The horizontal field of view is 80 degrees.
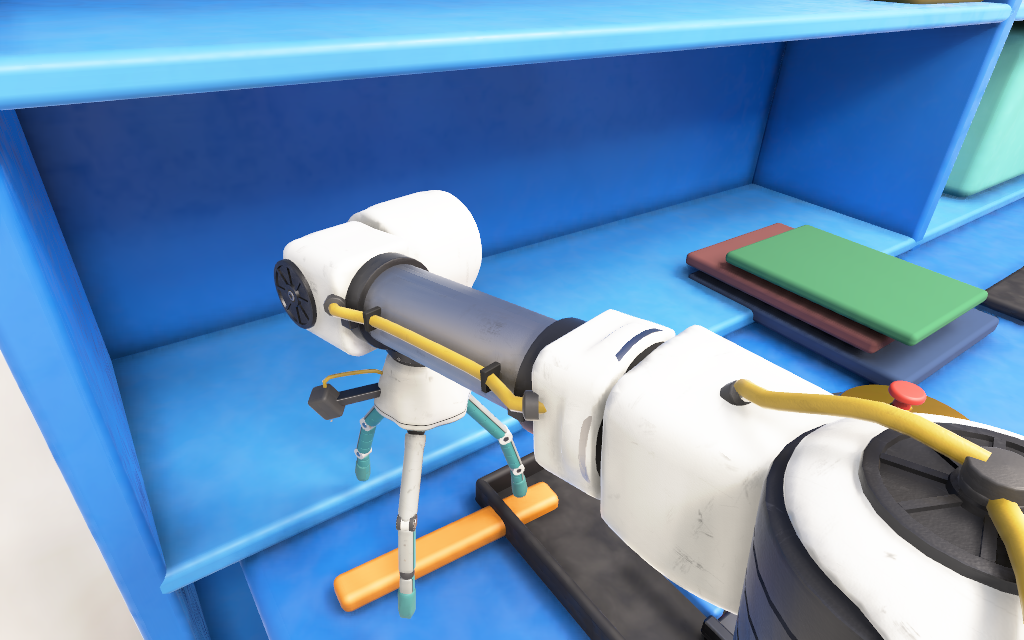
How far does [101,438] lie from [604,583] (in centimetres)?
46.4

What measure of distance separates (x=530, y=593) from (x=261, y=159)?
67.0cm

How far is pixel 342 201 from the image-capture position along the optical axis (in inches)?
37.74

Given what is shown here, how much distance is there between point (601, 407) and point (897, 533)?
0.360 ft

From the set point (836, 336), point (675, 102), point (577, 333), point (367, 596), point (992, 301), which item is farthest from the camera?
point (675, 102)

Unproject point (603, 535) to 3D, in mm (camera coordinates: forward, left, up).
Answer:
(654, -98, -231)

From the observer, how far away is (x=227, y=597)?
0.99m

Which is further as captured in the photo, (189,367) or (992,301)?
(992,301)

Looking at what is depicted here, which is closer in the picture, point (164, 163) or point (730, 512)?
point (730, 512)

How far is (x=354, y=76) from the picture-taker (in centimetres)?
47.0

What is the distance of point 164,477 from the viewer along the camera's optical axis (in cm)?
67.5

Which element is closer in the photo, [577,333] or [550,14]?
[577,333]

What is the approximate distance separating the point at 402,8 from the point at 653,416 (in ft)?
2.01

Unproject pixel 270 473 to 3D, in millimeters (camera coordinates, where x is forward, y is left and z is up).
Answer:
(685, 271, -172)

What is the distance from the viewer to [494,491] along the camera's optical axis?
668 mm

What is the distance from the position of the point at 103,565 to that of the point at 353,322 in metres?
1.07

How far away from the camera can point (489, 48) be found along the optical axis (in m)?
0.52

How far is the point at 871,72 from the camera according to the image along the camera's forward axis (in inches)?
50.80

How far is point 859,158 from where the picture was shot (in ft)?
4.46

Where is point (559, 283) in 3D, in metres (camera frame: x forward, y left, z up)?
(1.090, -0.085, 0.065)

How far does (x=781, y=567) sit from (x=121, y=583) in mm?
602

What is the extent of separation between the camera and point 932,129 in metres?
1.23

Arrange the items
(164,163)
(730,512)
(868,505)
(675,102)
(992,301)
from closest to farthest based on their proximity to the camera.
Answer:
1. (868,505)
2. (730,512)
3. (164,163)
4. (992,301)
5. (675,102)
